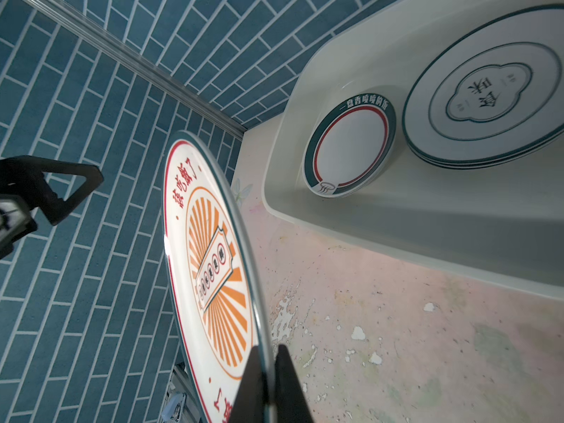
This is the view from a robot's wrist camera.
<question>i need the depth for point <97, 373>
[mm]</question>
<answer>542 mm from the camera.</answer>
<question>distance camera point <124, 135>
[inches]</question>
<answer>23.8 in or so.</answer>
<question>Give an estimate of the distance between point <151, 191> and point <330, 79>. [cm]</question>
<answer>My estimate is 52.3 cm.</answer>
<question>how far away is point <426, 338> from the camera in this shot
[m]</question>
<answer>Looks like 0.293 m.</answer>
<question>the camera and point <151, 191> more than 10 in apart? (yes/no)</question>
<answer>Yes</answer>
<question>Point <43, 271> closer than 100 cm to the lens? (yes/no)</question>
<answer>Yes</answer>
